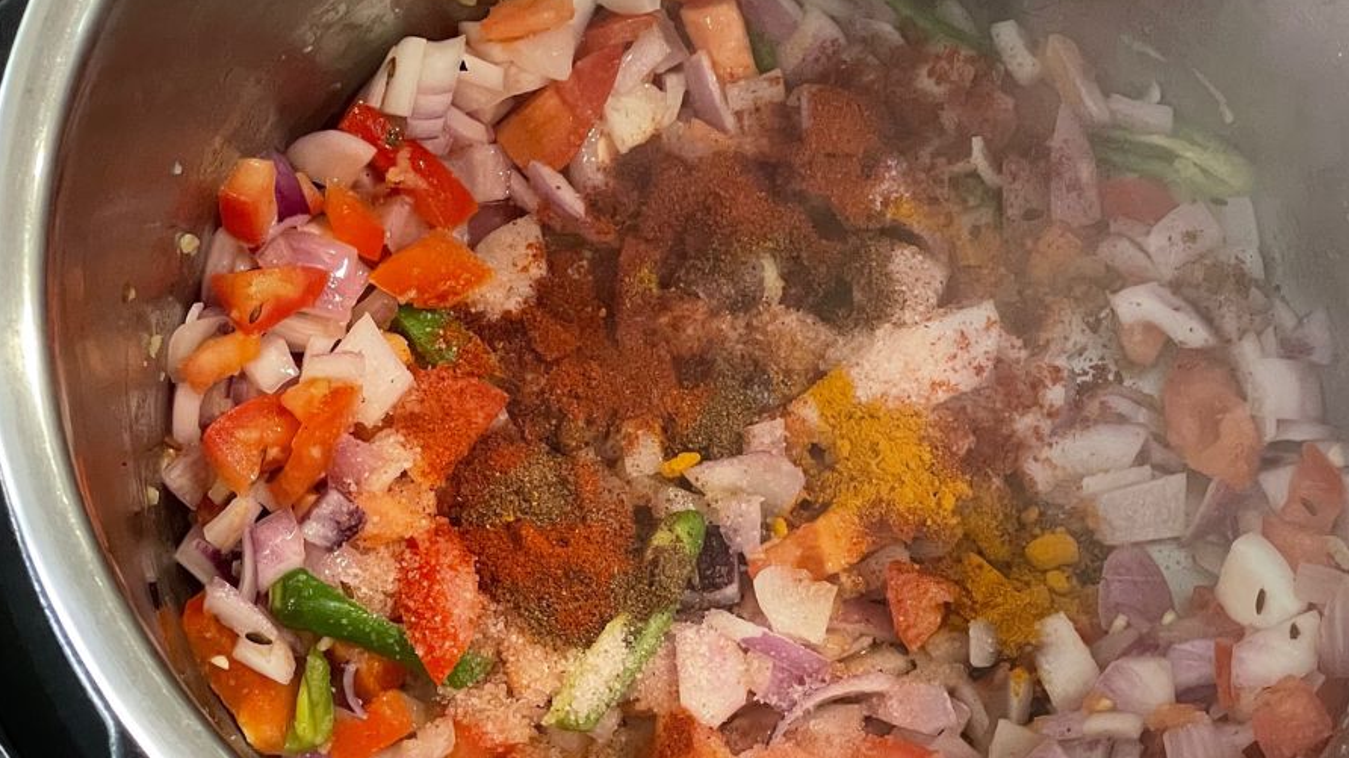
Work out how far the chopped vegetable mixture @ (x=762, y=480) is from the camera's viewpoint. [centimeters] Approx. 44.0 centimeters.
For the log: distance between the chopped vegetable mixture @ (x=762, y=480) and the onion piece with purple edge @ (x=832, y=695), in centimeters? Approx. 4.1 centimeters.
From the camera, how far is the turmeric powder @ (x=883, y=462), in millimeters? Approx. 434 millimeters.
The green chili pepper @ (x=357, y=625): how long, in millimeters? Approx. 39 millimeters.
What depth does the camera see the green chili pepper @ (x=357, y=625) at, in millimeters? Approx. 413 millimeters.
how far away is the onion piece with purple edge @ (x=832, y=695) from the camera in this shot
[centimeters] Approx. 42.7 centimeters.
